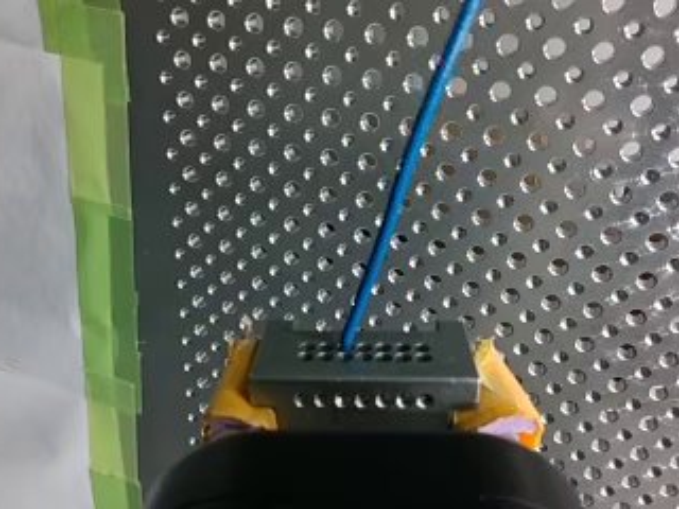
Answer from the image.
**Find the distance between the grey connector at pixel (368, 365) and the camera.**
11.6 cm

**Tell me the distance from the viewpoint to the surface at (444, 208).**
32.6 cm

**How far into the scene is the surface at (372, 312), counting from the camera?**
35.6 cm

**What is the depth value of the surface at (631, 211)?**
29.3 cm

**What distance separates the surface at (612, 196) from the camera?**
29.4 cm

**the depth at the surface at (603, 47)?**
27.1 cm

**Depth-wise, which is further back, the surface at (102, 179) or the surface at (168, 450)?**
the surface at (168, 450)

